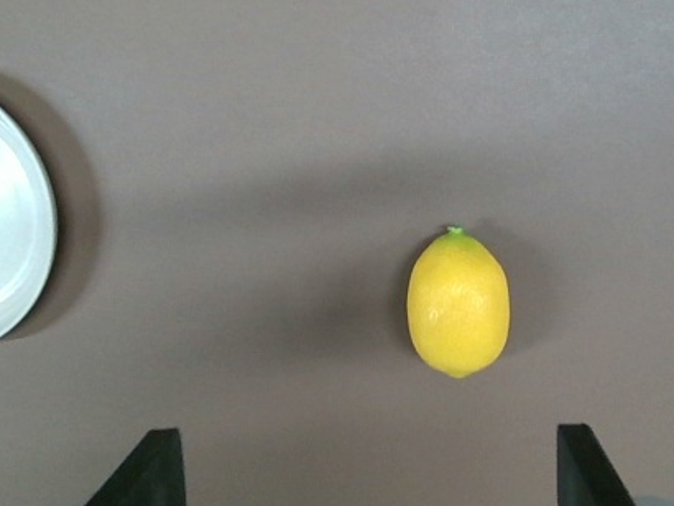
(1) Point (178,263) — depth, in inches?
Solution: Approximately 17.9in.
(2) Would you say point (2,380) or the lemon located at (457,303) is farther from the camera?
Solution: Point (2,380).
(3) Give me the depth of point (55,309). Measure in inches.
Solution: Approximately 19.0in.
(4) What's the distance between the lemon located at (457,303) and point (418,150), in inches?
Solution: Approximately 4.1in.
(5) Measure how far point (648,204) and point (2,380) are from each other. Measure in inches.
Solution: Approximately 18.6in.
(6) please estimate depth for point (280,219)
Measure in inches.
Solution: Approximately 17.0in.
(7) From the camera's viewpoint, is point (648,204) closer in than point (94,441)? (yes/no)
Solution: Yes.
